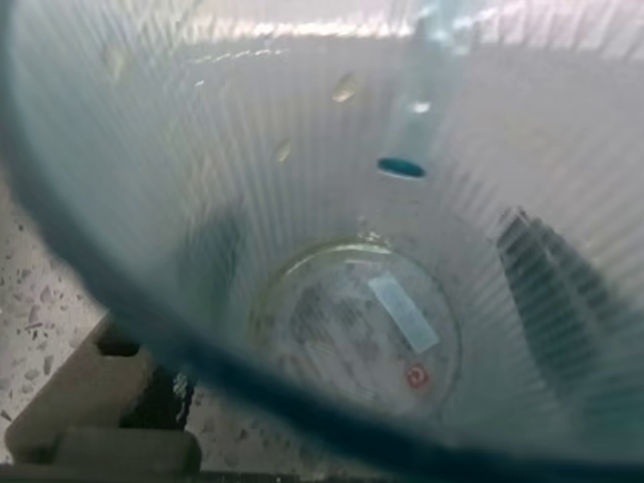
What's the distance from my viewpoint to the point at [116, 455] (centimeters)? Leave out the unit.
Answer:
6.0
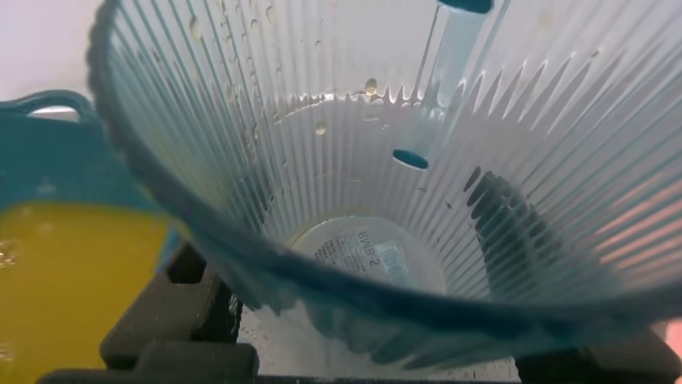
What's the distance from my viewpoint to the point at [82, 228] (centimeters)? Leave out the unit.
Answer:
24.1
